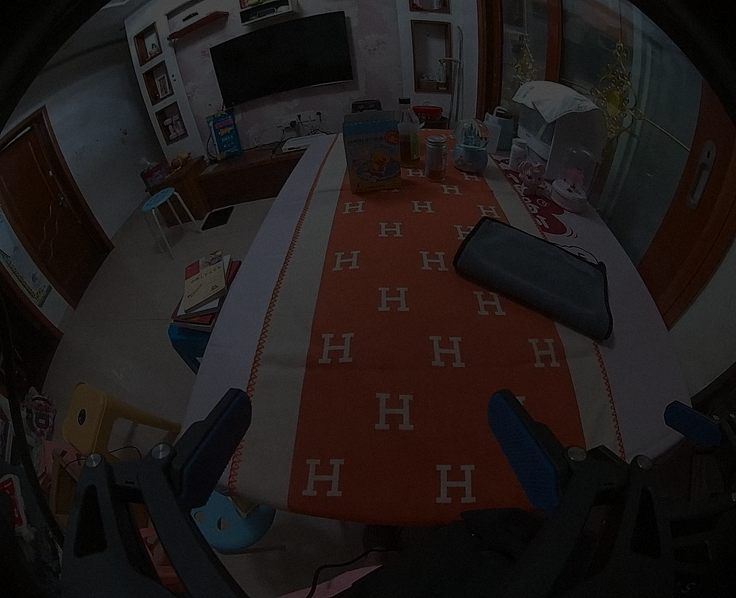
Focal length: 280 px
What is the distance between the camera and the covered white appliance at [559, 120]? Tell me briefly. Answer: The covered white appliance at [559, 120] sits about 47.7 cm away.
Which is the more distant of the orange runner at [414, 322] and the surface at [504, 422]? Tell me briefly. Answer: That's the orange runner at [414, 322].
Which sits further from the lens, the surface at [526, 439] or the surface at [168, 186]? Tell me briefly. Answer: The surface at [168, 186] sits farther back.
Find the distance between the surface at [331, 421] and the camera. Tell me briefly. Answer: Roughly 32.3 cm from the viewpoint.
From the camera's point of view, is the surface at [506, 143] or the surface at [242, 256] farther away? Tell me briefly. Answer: The surface at [242, 256] is more distant.
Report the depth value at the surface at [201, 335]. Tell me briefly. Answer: I'd estimate 74.8 cm.
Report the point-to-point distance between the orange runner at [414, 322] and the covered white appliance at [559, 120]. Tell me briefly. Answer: Somewhere around 67.5 cm.
